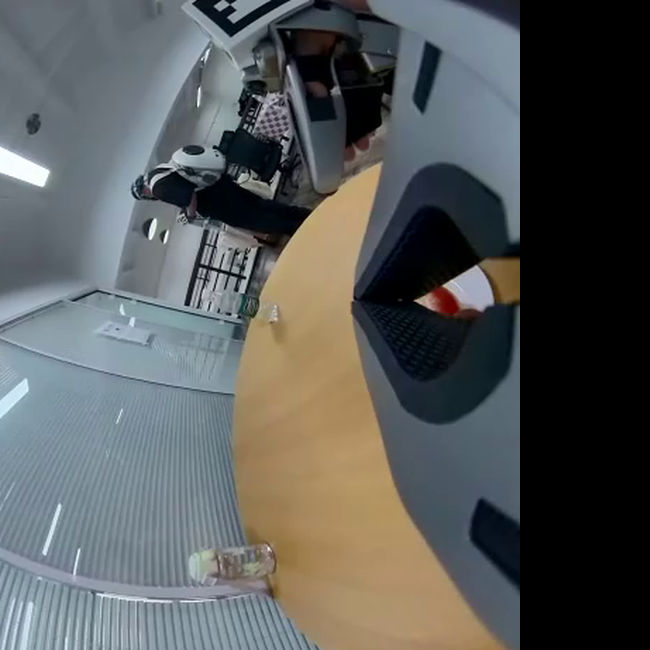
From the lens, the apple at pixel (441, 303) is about 0.16 meters away.
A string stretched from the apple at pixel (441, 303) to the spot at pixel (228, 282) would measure 3.62 meters.
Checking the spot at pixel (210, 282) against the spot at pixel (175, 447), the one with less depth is the spot at pixel (175, 447).
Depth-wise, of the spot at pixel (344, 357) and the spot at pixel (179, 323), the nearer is the spot at pixel (344, 357).
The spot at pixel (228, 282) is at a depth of 3.63 meters.
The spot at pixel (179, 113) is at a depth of 2.97 meters.
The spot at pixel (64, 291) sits 2.00 meters from the camera.
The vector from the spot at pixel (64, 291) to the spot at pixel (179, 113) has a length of 4.12 meters.
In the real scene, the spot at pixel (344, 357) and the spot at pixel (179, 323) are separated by 2.46 meters, point to point.
